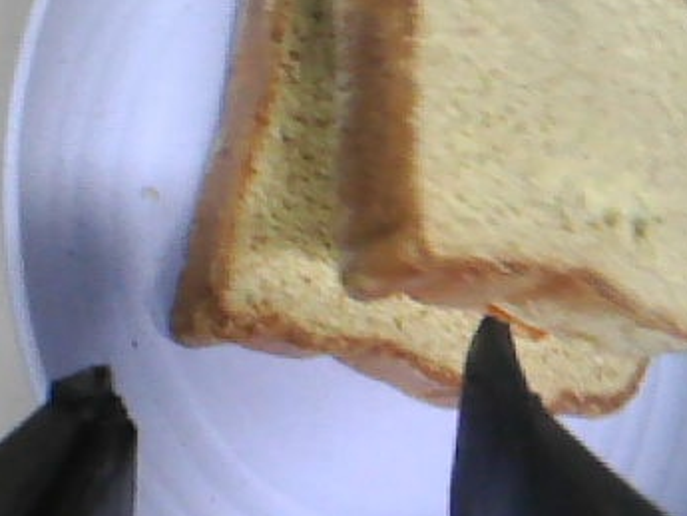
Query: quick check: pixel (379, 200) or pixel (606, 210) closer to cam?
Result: pixel (379, 200)
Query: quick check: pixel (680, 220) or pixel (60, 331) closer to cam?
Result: pixel (60, 331)
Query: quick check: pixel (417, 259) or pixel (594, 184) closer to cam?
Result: pixel (417, 259)
